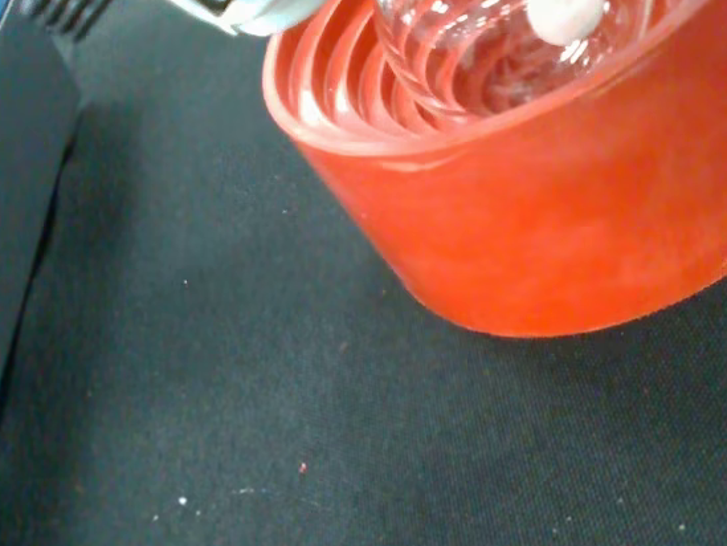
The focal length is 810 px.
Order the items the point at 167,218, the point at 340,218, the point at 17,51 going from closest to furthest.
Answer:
the point at 340,218 → the point at 167,218 → the point at 17,51

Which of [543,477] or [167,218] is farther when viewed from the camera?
[167,218]

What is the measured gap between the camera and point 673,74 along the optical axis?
0.356ft

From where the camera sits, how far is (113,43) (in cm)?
36.2

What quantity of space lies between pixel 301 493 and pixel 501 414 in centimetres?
4.1

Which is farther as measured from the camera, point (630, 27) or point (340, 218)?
point (340, 218)

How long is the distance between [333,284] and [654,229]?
0.267 feet

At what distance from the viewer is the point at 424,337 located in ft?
0.532

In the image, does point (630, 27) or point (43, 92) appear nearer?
point (630, 27)

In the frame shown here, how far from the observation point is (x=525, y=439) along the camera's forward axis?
0.448ft

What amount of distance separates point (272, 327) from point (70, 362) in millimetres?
67

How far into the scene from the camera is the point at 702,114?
115 millimetres

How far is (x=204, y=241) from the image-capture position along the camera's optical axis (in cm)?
22.5

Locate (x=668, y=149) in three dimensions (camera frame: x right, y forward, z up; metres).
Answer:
(0.044, 0.116, 0.018)

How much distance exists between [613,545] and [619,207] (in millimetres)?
50

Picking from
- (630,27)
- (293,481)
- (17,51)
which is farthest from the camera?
(17,51)

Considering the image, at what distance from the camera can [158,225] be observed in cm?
24.3

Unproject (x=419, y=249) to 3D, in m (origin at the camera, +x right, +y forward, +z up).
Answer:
(0.010, 0.140, 0.004)

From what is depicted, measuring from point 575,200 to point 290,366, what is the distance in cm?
8.0

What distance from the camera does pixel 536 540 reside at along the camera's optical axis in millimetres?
124

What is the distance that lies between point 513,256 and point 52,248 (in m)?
0.185

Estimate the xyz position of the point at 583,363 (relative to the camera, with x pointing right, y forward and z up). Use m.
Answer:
(0.038, 0.140, -0.016)

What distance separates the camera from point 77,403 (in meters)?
0.207
